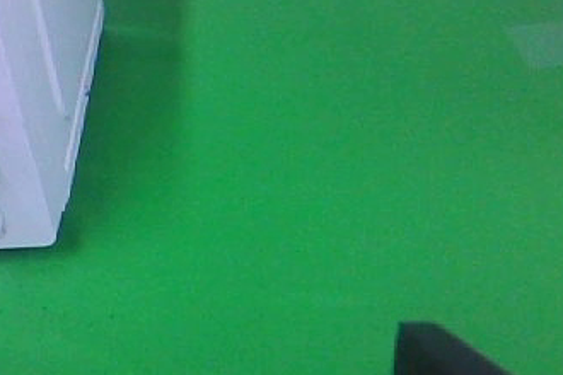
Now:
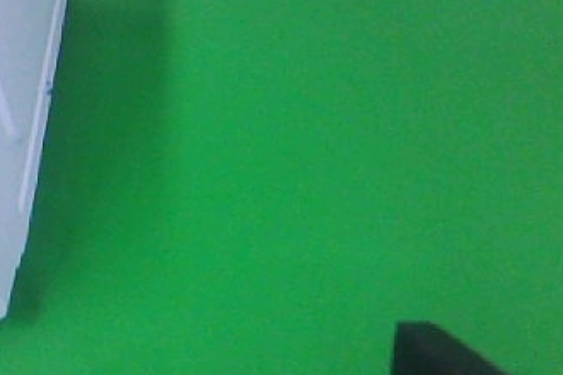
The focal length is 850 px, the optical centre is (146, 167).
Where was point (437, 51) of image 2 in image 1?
[397, 68]
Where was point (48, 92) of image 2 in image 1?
[86, 94]
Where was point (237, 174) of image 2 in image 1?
[235, 154]
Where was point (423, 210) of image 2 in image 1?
[381, 178]
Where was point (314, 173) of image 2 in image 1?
[296, 152]
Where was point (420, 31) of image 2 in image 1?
[384, 54]
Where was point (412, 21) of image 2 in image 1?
[377, 46]
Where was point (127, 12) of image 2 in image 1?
[149, 41]
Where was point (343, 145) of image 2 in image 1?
[320, 134]
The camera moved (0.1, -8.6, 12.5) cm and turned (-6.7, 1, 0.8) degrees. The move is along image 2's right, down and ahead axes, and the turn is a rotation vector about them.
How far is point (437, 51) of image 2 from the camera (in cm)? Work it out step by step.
Match in image 1: (397, 68)
Lens distortion: small
Corrected for the turn = (397, 68) rotated by (6.7, -1, -0.8) degrees = (384, -37)
Disparity in y = -37 - 51 = -88 px
Pixels from centre = -37 - 167 = -204 px
Depth = (focal length * move down - pixels from centre * move ahead) / disparity = (850 * (-8.6) - (-204) * 12.5) / (-88) = (-7310 - (-2550)) / (-88) = -4760 / (-88) = 54.1 cm
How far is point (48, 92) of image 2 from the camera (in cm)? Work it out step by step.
Match in image 1: (86, 94)
Lens distortion: small
Corrected for the turn = (86, 94) rotated by (6.7, -1, -0.8) degrees = (68, -7)
Disparity in y = -7 - 92 = -99 px
Pixels from centre = -7 - 167 = -174 px
Depth = (focal length * move down - pixels from centre * move ahead) / disparity = (850 * (-8.6) - (-174) * 12.5) / (-99) = (-7310 - (-2175)) / (-99) = -5135 / (-99) = 51.9 cm
